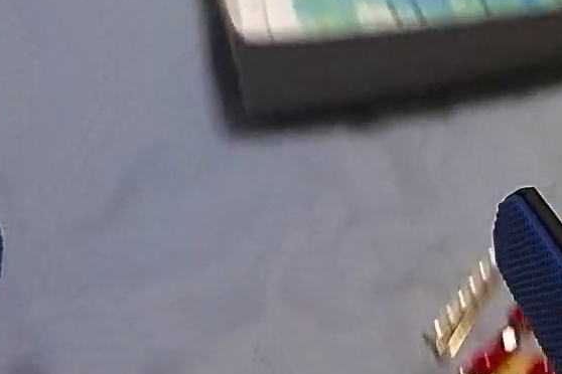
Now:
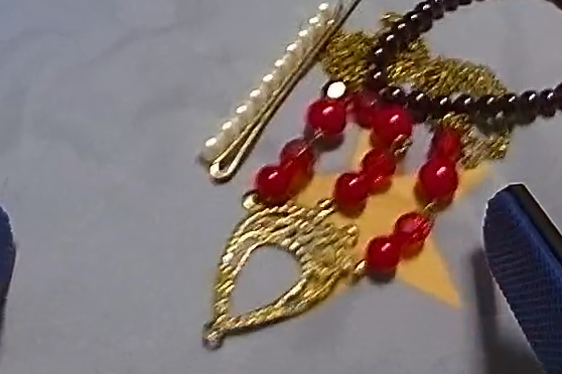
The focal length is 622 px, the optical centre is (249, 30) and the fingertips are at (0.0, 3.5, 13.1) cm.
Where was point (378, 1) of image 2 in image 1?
out of view
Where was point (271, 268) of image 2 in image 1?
out of view
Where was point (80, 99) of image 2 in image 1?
[319, 273]
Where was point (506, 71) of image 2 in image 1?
out of view
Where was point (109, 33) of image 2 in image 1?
[340, 211]
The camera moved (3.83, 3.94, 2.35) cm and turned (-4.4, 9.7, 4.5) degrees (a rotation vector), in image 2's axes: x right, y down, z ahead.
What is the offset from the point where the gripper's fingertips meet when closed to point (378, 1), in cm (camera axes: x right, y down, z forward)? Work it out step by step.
Same point in image 1: out of view, so can't triangulate
Depth ≈ 17.0 cm
Right of the camera = (x - centre x) × depth / focal length = (378 - 249) × 17.0 / 622 = 3.5 cm
Down from the camera = (y - centre y) × depth / focal length = (1 - 30) × 17.0 / 622 = -0.8 cm
From the fingertips = (right, down, depth) - fingertips = (3.5, -0.8, 17.0) - (0.0, 3.5, 13.1) = (3.5, -4.3, 3.9) cm
Is that point where the fingertips would close? no
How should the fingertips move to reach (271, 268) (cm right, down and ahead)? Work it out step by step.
Same point in image 1: out of view, so can't triangulate
Depth ≈ 11.7 cm
Right of the camera ≈ 0.4 cm
Down from the camera ≈ 4.7 cm
From the fingertips = (right, down, depth) - fingertips = (0.4, 4.7, 11.7) - (0.0, 3.5, 13.1) = (0.4, 1.2, -1.4) cm
Is that point where the fingertips would close? yes
